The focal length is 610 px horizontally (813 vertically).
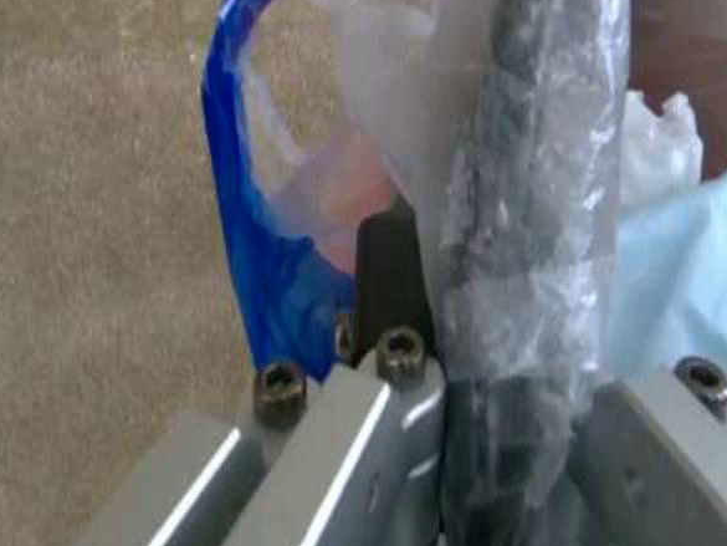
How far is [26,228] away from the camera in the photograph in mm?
401

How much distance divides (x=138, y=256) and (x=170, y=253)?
2.1 cm

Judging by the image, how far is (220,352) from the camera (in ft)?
1.409

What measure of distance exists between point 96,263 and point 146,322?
0.044 meters

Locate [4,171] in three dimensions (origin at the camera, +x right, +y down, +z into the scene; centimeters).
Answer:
(-23.3, -5.0, 39.9)

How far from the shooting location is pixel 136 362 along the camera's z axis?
41.4 cm

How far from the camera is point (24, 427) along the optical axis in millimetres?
394

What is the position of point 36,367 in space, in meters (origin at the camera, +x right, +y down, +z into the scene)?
(-0.208, 0.044, 0.398)

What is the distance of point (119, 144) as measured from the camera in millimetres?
417

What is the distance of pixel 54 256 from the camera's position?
1.326 ft

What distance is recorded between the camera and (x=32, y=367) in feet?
1.303

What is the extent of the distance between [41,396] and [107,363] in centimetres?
4.0

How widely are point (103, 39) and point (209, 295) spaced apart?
0.496ft

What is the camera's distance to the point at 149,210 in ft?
1.382

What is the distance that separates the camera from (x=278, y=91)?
455 mm

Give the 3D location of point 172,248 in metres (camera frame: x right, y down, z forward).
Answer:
(-0.132, -0.013, 0.425)
